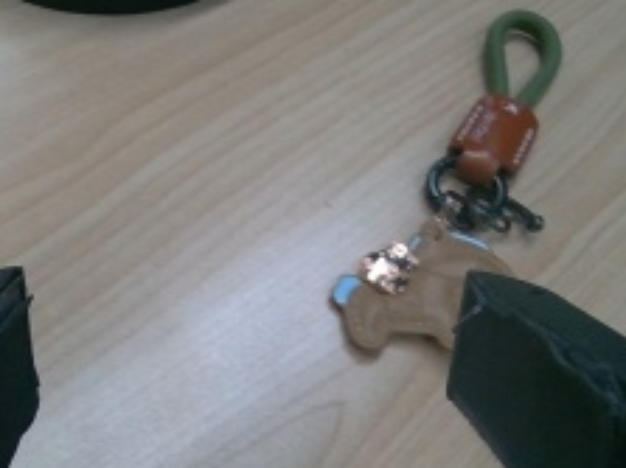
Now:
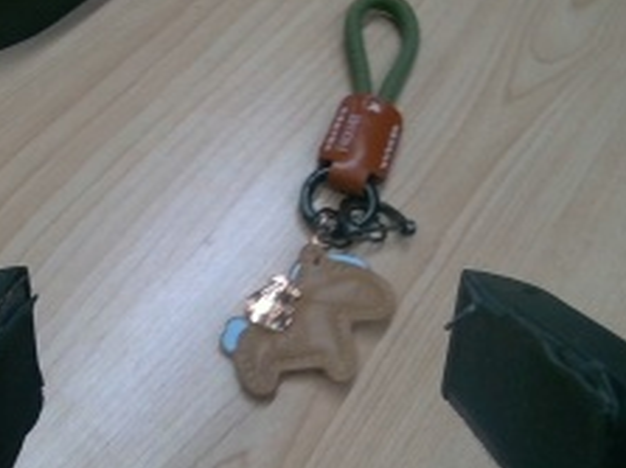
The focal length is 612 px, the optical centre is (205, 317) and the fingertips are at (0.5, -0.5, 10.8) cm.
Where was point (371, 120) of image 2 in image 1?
[507, 119]
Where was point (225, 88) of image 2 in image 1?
[362, 75]
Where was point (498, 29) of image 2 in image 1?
out of view
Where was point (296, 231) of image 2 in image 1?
[419, 208]
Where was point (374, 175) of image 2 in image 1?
[505, 168]
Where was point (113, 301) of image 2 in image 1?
[229, 239]
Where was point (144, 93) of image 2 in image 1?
[283, 67]
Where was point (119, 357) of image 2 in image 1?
[228, 290]
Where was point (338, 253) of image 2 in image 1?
[460, 234]
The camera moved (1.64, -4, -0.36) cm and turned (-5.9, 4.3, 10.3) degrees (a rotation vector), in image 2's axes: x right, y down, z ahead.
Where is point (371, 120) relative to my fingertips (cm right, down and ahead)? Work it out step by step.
Match in image 1: (507, 119)
Lens distortion: small
Without the rotation = (507, 119) rotated by (5.9, -4.3, -10.3) degrees = (418, 6)
Parallax in y = 6 - 120 = -114 px
Pixels from centre = 6 - 317 = -311 px
Depth = (focal length * move down - pixels from centre * move ahead) / parallax = (612 * (-4) - (-311) * (-0.36)) / (-114) = (-2448 - 111.96) / (-114) = -2559.96 / (-114) = 22.5 cm
Right of the camera = (x - centre x) * depth / focal length = (371 - 205) * 22.5 / 612 = 6.1 cm
Down from the camera = (y - centre y) * depth / focal length = (120 - 317) * 22.5 / 612 = -7.2 cm
From the fingertips = (right, down, depth) - fingertips = (6.1, -7.2, 22.5) - (0.5, -0.5, 10.8) = (5.6, -6.7, 11.7) cm
Between the fingers? no
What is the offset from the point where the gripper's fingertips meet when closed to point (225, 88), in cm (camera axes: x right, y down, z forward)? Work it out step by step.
Match in image 1: (362, 75)
Lens distortion: small
Without the rotation = (362, 75) rotated by (5.9, -4.3, -10.3) degrees = (268, -18)
Parallax in y = -18 - 88 = -106 px
Pixels from centre = -18 - 317 = -335 px
Depth = (focal length * move down - pixels from centre * move ahead) / parallax = (612 * (-4) - (-335) * (-0.36)) / (-106) = (-2448 - 120.6) / (-106) = -2568.6 / (-106) = 24.2 cm
Right of the camera = (x - centre x) * depth / focal length = (225 - 205) * 24.2 / 612 = 0.8 cm
Down from the camera = (y - centre y) * depth / focal length = (88 - 317) * 24.2 / 612 = -9.1 cm
From the fingertips = (right, down, depth) - fingertips = (0.8, -9.1, 24.2) - (0.5, -0.5, 10.8) = (0.3, -8.6, 13.4) cm
Between the fingers? no
